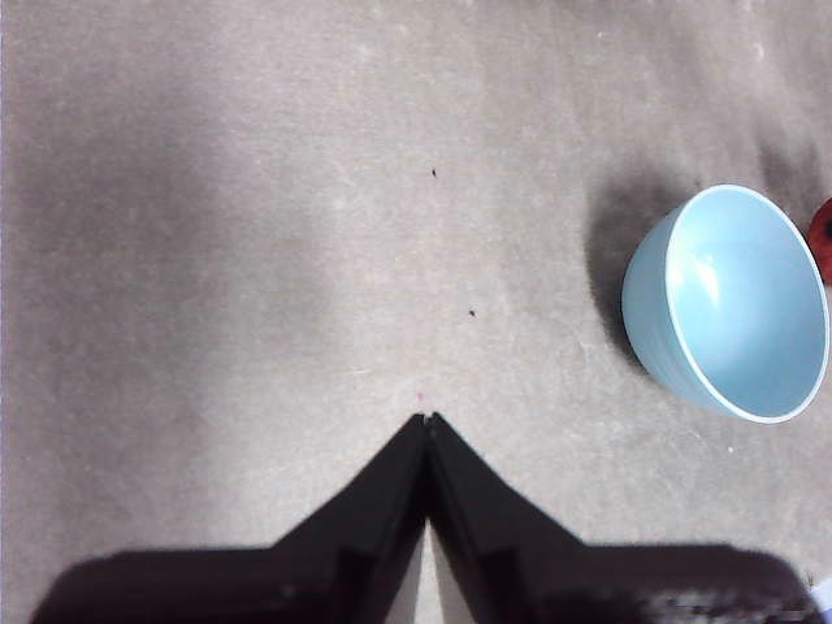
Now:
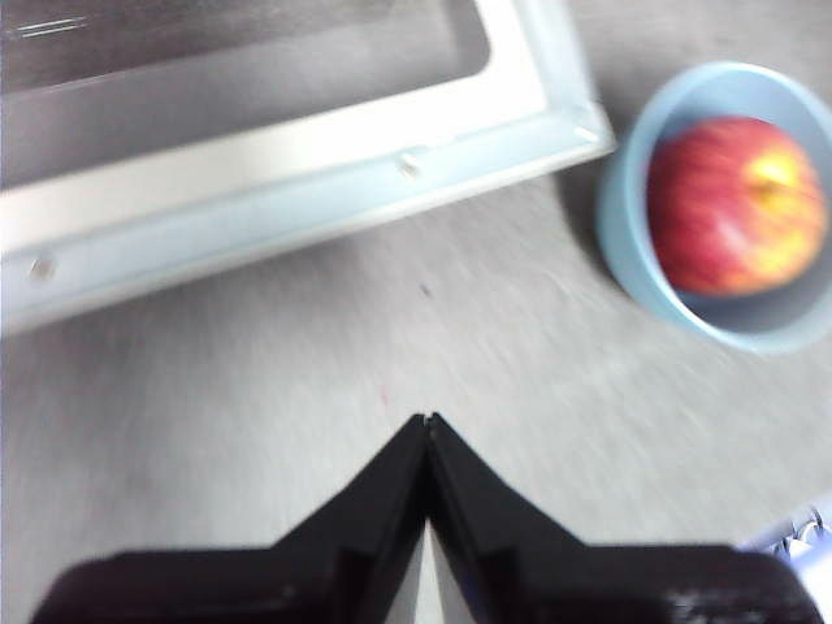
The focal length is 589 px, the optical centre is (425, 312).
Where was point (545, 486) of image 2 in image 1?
hidden
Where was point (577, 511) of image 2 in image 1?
hidden
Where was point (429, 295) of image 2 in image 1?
[472, 315]
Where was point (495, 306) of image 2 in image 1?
[525, 344]
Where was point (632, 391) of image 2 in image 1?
[627, 453]
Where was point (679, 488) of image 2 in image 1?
hidden
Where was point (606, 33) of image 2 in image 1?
[638, 152]
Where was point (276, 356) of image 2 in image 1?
[332, 335]
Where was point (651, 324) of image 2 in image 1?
[649, 396]
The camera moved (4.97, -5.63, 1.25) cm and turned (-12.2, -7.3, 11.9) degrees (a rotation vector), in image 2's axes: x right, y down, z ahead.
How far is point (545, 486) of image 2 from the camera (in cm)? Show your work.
In image 1: hidden, so can't triangulate
Depth ≈ 26.7 cm
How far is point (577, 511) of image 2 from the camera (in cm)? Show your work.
In image 1: hidden, so can't triangulate
Depth ≈ 27.1 cm
